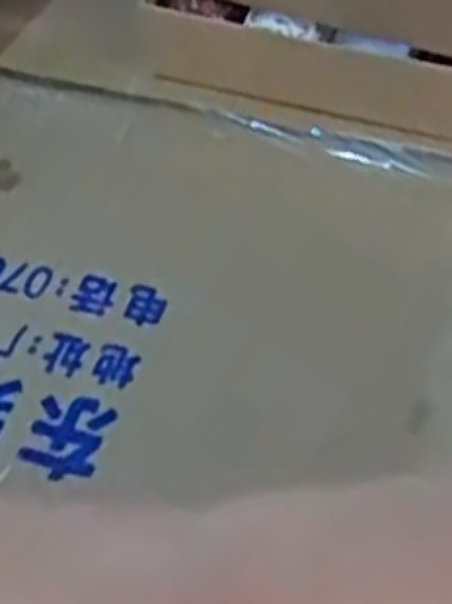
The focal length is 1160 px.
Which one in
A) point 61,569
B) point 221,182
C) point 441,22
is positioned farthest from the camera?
point 221,182

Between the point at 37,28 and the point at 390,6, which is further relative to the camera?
the point at 37,28

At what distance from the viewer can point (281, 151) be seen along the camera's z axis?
49.5 centimetres

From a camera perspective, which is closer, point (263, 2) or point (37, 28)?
point (263, 2)

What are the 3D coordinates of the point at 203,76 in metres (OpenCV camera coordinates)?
(-0.010, -0.099, 0.504)

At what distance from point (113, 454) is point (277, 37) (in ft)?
0.608

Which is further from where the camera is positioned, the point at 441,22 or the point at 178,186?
the point at 178,186

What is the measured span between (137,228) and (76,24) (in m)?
0.117

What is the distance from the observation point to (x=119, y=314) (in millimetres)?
451

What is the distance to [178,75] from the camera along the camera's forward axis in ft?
1.670

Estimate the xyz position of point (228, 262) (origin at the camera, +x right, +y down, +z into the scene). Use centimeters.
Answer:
(0.1, -1.6, 47.1)

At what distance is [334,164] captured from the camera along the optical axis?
490 mm

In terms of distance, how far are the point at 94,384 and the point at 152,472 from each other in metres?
0.041

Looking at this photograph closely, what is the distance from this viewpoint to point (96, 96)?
51.8cm

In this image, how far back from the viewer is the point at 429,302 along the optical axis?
1.500ft

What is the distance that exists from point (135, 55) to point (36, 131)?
0.058m

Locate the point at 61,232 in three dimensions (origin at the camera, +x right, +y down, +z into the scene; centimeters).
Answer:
(-6.7, -2.9, 47.8)

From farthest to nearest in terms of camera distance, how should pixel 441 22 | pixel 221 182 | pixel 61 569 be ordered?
pixel 221 182 → pixel 441 22 → pixel 61 569

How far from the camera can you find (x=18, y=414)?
1.406ft

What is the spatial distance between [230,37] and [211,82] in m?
0.025

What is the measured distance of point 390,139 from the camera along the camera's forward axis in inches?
19.28

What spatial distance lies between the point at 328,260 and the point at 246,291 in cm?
3.5

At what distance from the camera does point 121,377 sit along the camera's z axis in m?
0.436
